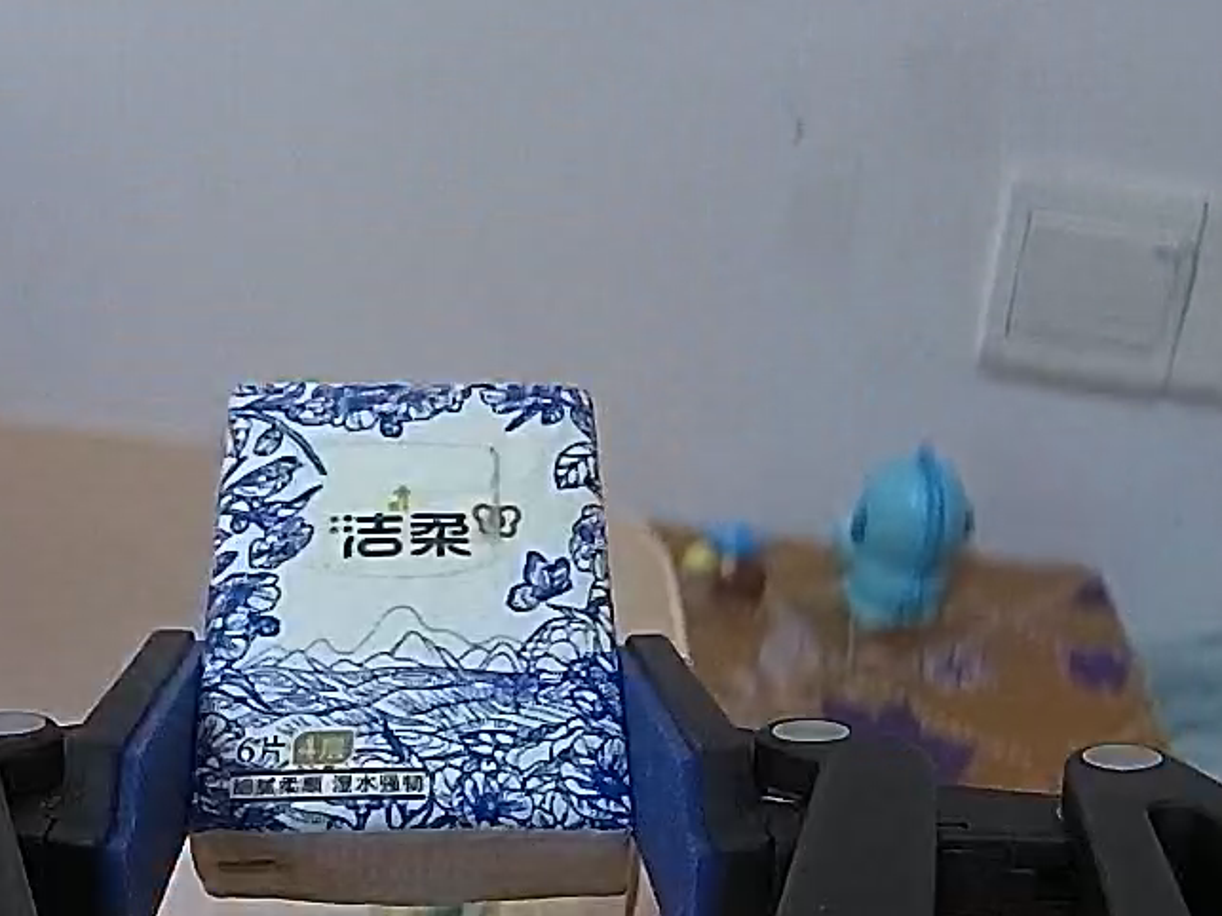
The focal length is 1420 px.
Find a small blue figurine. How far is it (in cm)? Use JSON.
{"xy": [905, 529], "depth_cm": 51.7}
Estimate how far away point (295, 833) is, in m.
0.122
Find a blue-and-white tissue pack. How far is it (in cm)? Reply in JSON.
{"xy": [409, 726], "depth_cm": 12.8}
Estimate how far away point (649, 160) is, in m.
0.552
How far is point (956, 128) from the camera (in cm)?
52.6
